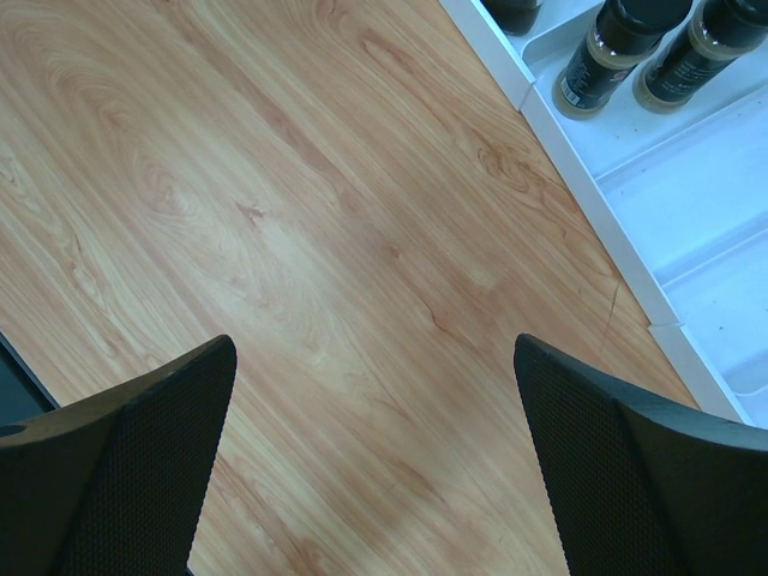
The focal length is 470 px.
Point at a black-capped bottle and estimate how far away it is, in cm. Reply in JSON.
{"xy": [628, 30], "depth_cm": 23.8}
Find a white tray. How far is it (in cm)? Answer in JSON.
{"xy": [670, 191], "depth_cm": 32.5}
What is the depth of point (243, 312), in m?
0.341
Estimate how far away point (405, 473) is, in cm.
32.3
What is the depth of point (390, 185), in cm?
34.3
